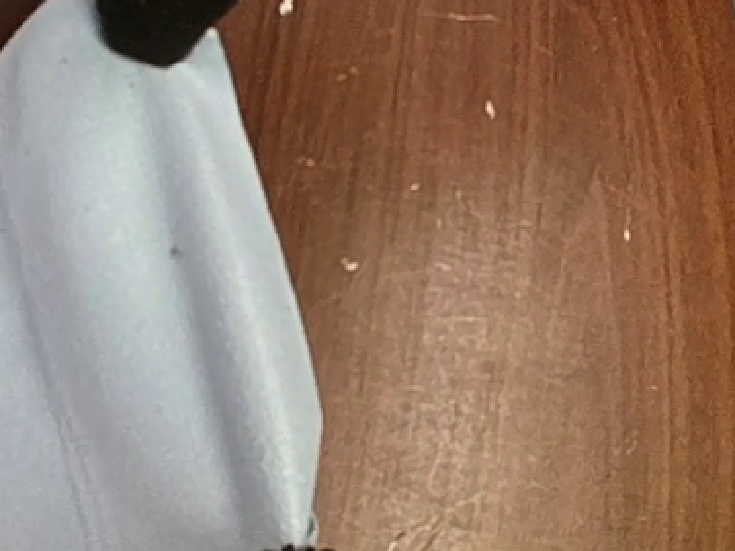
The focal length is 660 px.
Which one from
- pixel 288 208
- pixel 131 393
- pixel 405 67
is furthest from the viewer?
pixel 405 67

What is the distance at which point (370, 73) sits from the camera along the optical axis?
17.4 centimetres

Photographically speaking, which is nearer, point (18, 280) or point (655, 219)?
point (18, 280)

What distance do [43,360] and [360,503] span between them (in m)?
0.08

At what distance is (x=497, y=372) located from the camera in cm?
16.4

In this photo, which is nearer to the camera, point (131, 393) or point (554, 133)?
point (131, 393)

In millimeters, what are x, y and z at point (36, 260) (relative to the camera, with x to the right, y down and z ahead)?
(-67, -3, 122)

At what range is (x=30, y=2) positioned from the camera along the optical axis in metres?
0.15

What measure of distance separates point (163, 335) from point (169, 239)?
0.057ft

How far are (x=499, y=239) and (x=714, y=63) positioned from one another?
132 millimetres

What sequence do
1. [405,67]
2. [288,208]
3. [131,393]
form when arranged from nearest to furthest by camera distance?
[131,393] < [288,208] < [405,67]

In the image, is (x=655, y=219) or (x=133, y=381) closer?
(x=133, y=381)

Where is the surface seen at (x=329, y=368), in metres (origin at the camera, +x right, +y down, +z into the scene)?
(-0.009, 0.021, 0.151)

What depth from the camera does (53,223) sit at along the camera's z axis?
0.383 feet

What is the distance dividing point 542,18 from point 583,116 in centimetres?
3.6

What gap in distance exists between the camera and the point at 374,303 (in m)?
0.16

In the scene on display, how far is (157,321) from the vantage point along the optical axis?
113mm

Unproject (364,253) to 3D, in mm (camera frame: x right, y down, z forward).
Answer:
(-1, -5, 161)

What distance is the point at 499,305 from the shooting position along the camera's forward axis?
168 millimetres

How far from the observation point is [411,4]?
0.606 feet

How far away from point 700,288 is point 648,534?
0.08 meters

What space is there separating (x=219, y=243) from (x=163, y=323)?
0.058 ft

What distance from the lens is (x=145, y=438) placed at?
0.11 meters
